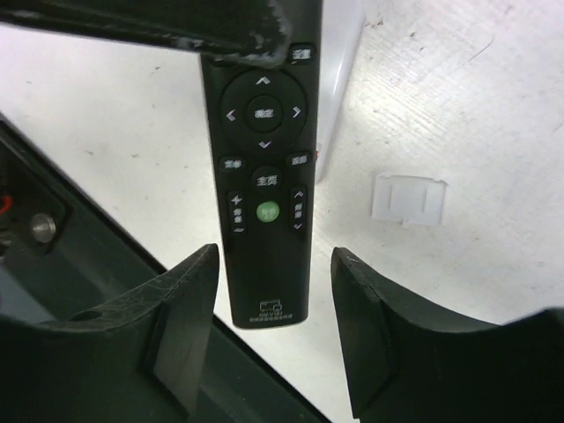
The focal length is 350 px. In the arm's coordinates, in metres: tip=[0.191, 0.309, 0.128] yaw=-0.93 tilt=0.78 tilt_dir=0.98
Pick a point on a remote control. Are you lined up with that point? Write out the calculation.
Remote control: pixel (261, 109)
Going straight down, the gripper lands at: (273, 254)
Offset right in the image ≈ 0.005 m (measured parallel to the ground, though from here the point appears left of the landing spot)
Offset up in the image ≈ 0.056 m
Image right, in the arm's axes = (cos(yaw), sin(yaw)) = (cos(-0.93), sin(-0.93)) = (0.598, -0.802)
Image up, in the arm's axes = (-sin(yaw), cos(yaw)) = (0.802, 0.598)
Move = offset right × image right + offset up × image up = 0.005 × (0.598, -0.802) + 0.056 × (0.802, 0.598) = (0.048, 0.029) m
Target = tip + move = (0.191, 0.309) + (0.048, 0.029) = (0.239, 0.338) m
Distance to move = √(0.048² + 0.029²) = 0.056 m
Lined up (within 0.02 m)? 0.056 ≥ 0.02, so no
